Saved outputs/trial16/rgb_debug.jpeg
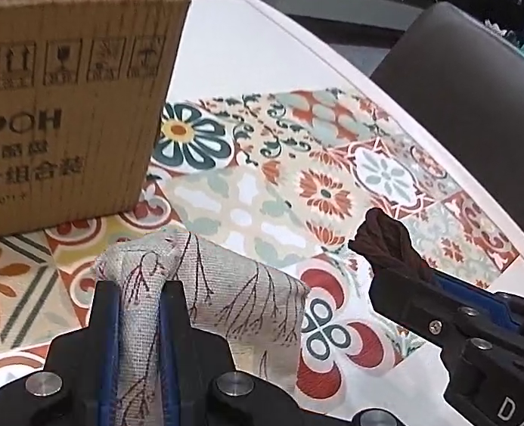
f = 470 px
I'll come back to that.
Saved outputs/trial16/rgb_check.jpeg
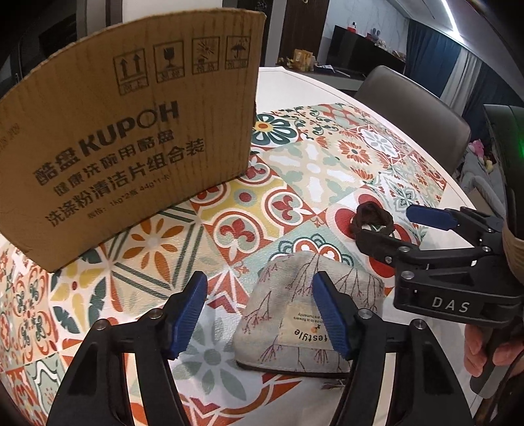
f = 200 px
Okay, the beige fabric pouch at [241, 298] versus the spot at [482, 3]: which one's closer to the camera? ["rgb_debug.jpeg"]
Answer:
beige fabric pouch at [241, 298]
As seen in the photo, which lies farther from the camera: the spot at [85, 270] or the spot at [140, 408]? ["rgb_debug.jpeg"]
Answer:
spot at [85, 270]
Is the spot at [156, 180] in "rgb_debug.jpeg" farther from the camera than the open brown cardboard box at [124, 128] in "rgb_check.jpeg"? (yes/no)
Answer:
Yes
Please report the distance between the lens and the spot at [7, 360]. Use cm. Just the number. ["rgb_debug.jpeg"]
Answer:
20.0
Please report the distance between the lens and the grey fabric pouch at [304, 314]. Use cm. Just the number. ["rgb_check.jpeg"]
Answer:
11.7
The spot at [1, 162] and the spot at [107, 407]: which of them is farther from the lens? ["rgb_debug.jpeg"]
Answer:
spot at [1, 162]
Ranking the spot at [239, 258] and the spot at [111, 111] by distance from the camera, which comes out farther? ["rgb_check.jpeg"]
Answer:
spot at [239, 258]
